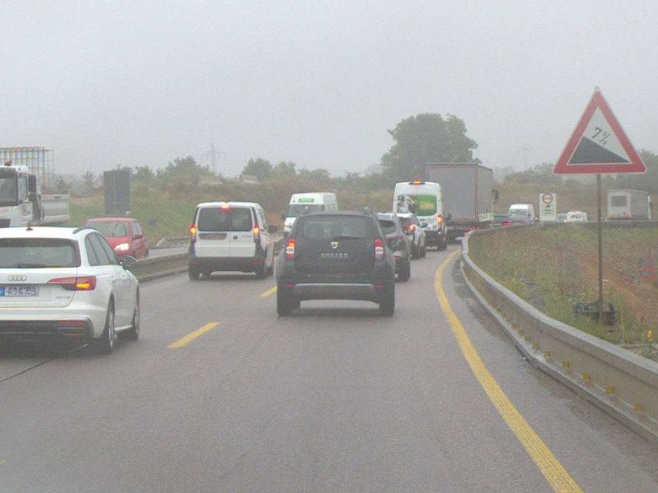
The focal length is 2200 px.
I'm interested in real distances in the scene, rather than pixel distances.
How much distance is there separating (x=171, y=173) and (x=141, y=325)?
1.59 meters

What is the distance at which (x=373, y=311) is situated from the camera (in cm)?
2703

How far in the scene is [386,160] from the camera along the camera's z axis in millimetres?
27059

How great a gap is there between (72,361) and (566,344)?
5.09 metres

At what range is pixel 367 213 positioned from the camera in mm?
27111

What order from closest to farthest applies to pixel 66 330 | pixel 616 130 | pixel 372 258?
pixel 66 330 → pixel 616 130 → pixel 372 258

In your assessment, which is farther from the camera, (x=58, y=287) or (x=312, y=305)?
(x=312, y=305)

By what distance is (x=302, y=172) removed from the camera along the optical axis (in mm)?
32697

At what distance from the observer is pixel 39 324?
22.7 metres

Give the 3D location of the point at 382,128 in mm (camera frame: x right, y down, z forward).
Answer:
(648, -1446, 27029)

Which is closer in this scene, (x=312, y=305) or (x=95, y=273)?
(x=95, y=273)

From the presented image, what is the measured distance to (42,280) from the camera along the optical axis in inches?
894

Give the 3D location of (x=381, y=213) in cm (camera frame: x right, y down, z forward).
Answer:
(65, -40, 2715)

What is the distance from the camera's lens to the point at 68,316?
22683 mm

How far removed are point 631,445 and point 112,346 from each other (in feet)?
30.7

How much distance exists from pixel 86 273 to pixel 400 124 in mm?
5732

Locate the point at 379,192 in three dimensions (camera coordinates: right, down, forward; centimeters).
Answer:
(62, -66, 2714)

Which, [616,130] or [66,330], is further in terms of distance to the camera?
[616,130]

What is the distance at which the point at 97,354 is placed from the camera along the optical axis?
74.7 ft

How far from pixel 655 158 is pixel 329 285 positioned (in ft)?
23.5

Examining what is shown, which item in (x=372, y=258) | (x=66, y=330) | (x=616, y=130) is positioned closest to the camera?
(x=66, y=330)

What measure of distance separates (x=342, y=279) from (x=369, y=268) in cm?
47

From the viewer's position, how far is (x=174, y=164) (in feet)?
75.1
